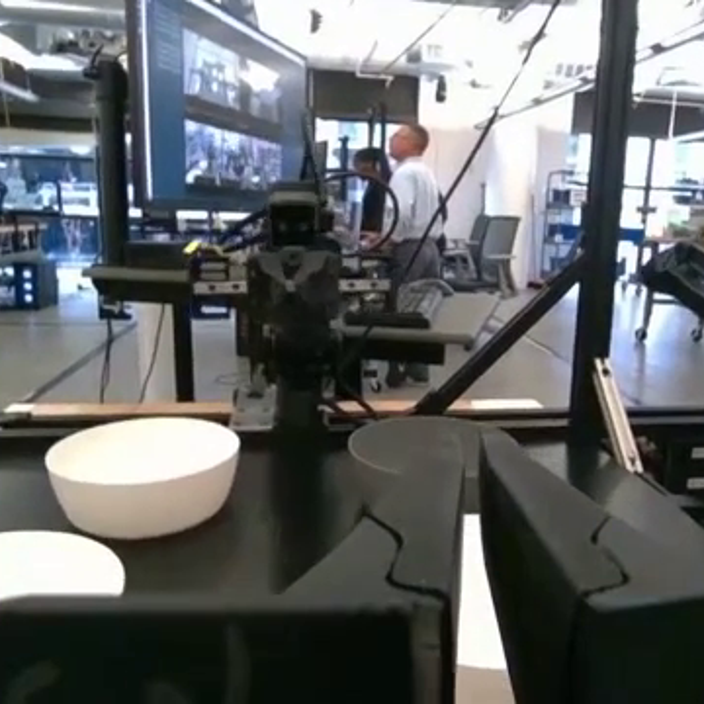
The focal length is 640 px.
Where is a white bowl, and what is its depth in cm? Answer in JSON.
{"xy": [167, 491], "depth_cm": 49.4}
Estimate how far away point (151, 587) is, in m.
0.447
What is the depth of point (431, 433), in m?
0.657
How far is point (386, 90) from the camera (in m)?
5.057
